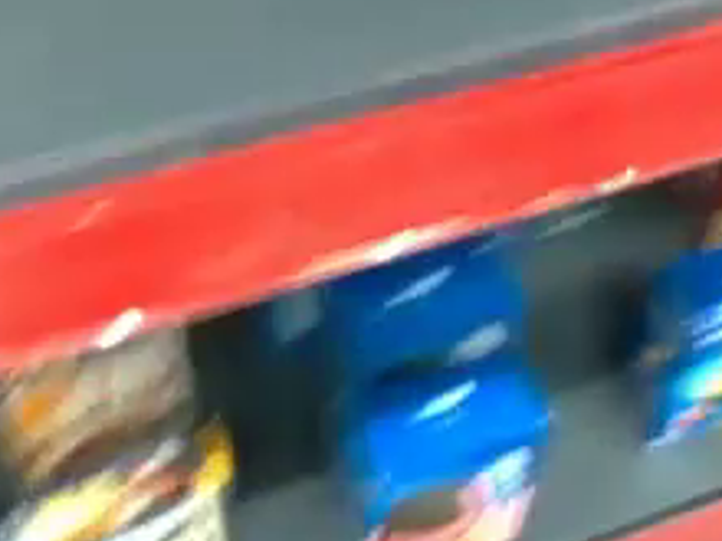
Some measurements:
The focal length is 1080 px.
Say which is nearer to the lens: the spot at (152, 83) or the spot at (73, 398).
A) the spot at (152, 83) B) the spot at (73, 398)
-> A
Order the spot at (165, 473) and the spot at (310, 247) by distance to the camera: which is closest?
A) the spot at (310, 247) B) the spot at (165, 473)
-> A
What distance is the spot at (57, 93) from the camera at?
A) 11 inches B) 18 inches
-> A
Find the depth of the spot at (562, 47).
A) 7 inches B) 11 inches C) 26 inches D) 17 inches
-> B
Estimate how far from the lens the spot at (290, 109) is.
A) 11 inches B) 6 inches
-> A
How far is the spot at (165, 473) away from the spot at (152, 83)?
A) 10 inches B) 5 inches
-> A
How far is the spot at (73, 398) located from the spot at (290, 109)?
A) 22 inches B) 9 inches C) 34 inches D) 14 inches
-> D
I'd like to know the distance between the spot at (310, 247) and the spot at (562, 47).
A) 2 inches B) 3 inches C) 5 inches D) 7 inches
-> B
